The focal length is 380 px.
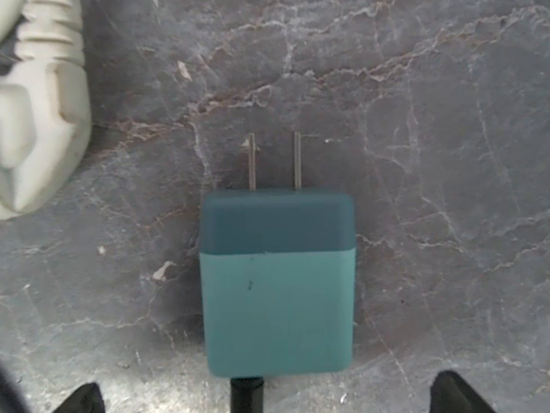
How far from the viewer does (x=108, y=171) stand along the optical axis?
0.389ft

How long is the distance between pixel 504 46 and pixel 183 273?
128mm

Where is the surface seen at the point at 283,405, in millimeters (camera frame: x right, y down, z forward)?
(2, 63, 132)

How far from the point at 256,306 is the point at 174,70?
2.83 inches

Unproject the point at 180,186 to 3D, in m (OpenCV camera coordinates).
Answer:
(-0.031, -0.006, 0.122)

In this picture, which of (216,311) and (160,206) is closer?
(216,311)

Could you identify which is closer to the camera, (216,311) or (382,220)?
(216,311)

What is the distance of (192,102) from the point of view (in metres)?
0.120

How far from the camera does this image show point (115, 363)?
0.408ft

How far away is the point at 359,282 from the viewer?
5.16 inches

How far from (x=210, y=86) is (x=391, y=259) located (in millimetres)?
80

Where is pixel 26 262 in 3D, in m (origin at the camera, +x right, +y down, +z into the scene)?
(-0.079, 0.016, 0.119)

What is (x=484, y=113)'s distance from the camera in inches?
5.15

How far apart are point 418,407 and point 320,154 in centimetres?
8.9

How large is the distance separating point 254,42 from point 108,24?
0.148 ft

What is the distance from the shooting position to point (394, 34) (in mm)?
125

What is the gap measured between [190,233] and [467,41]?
109 mm

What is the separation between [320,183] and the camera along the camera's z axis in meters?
0.127

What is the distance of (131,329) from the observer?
124 mm

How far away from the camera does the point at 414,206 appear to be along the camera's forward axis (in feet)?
0.429
